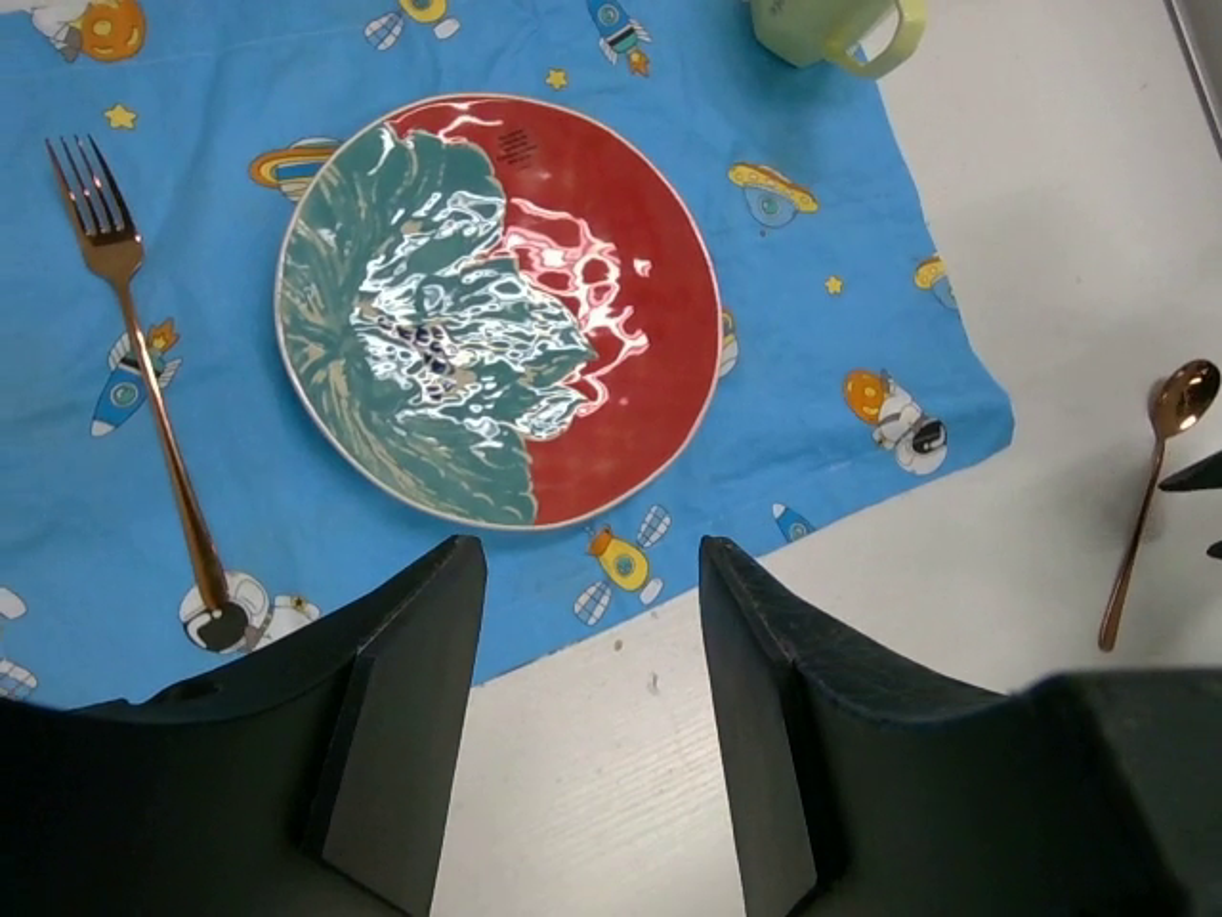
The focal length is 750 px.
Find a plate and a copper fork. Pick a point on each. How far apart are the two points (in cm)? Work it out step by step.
Plate: at (499, 314), depth ≈ 37.1 cm
Copper fork: at (107, 237), depth ≈ 32.8 cm
Difference in the image plane ≈ 17.0 cm
Depth difference = 37.1 - 32.8 = 4.3 cm
Straight-line distance = √(difference in the image plane² + depth difference²) = √(17.0² + 4.3²) = 17.5 cm
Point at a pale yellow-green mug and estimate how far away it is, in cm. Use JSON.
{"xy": [808, 33], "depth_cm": 41.3}
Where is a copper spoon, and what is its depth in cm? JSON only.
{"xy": [1186, 392], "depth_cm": 49.9}
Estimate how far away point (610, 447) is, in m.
0.372
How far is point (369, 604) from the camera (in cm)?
10.6
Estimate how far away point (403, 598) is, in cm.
10.6
